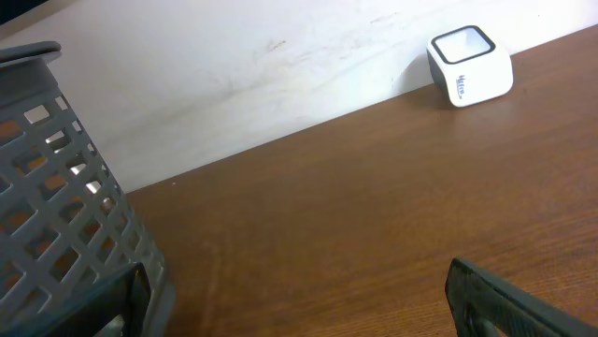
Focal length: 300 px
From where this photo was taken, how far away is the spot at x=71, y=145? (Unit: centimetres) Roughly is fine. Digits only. 26
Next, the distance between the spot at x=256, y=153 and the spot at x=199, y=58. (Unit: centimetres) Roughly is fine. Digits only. 21
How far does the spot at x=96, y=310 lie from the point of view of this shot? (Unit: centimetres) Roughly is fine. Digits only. 7
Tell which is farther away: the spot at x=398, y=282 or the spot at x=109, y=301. spot at x=398, y=282
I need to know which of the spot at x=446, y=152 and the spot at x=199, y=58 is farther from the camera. spot at x=199, y=58
